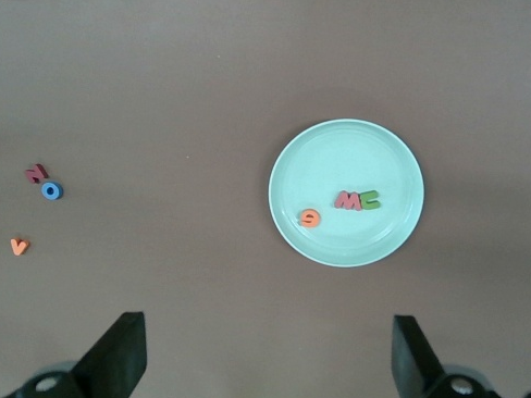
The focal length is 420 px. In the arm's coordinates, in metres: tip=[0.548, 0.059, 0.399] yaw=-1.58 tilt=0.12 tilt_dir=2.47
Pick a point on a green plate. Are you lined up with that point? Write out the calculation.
Green plate: at (384, 151)
Where the gripper would land: (311, 154)
Gap right in the image ≈ 0.093 m
Gap up in the image ≈ 0.005 m
Image right, in the arm's axes = (cos(yaw), sin(yaw)) = (cos(-1.58), sin(-1.58)) = (-0.009, -1.000)
Image up, in the arm's axes = (-sin(yaw), cos(yaw)) = (1.000, -0.009)
Move = gap right · image right + gap up · image up = 0.093 · (-0.009, -1.000) + 0.005 · (1.000, -0.009) = (0.004, -0.093) m
Goal = tip + move = (0.548, 0.059) + (0.004, -0.093) = (0.552, -0.034) m
Length of the move = √(0.004² + (-0.093)²) = 0.093 m
Lined up (within 0.02 m)? 0.093 ≥ 0.02, so no
